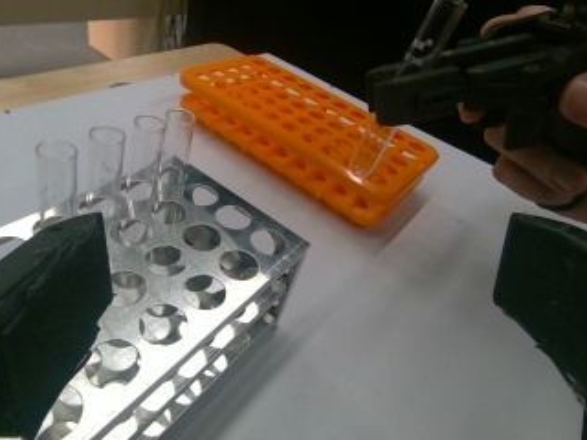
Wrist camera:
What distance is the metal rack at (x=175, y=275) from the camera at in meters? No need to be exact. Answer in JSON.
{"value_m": 0.17}

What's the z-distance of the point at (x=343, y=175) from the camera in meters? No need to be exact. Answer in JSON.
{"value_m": 0.33}

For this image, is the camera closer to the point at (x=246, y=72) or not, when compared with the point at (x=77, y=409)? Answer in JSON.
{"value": false}

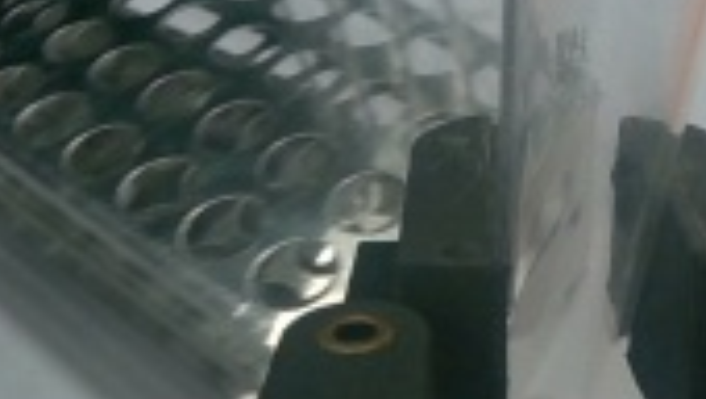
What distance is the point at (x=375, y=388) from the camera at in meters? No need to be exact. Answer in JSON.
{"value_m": 0.07}

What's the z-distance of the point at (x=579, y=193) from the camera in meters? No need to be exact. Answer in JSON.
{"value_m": 0.08}

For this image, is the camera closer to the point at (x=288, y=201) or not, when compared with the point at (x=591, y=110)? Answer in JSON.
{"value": false}

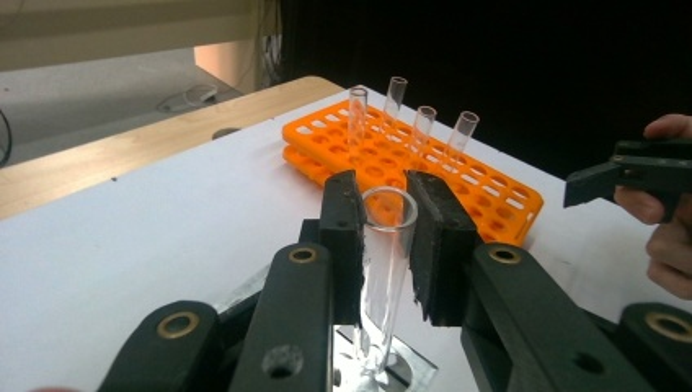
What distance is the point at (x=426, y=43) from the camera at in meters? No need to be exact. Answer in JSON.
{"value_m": 1.11}

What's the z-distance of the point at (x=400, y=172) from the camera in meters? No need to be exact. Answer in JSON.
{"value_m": 0.33}

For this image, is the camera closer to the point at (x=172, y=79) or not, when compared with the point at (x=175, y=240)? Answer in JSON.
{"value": false}

